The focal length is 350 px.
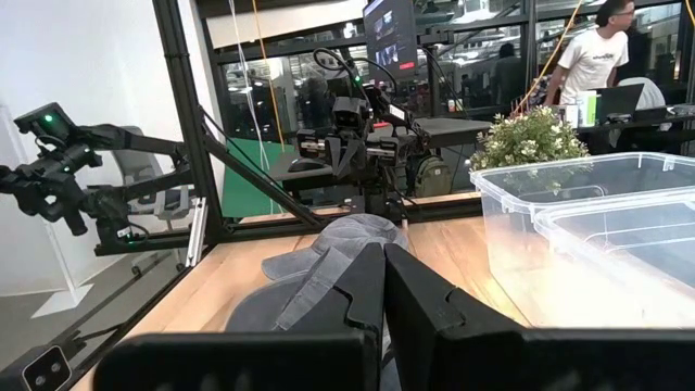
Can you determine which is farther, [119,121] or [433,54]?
[119,121]

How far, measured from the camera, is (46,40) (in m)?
2.526

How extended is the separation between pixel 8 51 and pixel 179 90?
267.1cm

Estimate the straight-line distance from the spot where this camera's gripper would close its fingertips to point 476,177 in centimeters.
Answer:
39.1

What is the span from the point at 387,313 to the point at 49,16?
3.576 meters

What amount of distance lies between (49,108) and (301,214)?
550mm

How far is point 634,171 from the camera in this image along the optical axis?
0.492m

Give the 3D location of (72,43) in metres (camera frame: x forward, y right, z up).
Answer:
(2.669, -2.153, 1.160)

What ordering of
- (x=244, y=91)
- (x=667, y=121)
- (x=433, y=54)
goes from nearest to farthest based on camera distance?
(x=433, y=54) → (x=667, y=121) → (x=244, y=91)

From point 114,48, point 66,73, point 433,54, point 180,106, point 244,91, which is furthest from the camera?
point 244,91

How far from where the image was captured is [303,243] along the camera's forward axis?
723mm

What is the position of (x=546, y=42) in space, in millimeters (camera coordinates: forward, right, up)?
(3495, 1928, 1527)

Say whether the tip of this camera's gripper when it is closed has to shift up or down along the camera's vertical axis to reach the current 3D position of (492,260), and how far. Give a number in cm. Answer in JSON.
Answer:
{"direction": "down", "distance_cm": 7.5}

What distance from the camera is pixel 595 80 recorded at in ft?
7.935

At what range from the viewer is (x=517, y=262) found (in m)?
0.421

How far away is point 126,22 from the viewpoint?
3022 mm

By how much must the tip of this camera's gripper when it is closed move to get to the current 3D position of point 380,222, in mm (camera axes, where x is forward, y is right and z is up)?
(489, 35, -26)

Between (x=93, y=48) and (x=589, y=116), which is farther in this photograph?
(x=93, y=48)

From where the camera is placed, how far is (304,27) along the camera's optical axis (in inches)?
154.65

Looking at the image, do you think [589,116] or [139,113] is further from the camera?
[139,113]

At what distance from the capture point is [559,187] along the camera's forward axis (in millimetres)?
515

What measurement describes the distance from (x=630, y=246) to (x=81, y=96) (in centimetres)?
347.5

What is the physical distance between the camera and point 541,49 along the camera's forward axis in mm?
3519

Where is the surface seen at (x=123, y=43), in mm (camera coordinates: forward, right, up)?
(2997, -1979, 1303)

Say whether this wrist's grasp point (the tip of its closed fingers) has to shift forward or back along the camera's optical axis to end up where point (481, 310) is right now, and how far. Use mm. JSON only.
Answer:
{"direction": "back", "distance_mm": 44}

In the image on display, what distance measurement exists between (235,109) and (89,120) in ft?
5.003

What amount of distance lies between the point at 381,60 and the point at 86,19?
274.0 centimetres
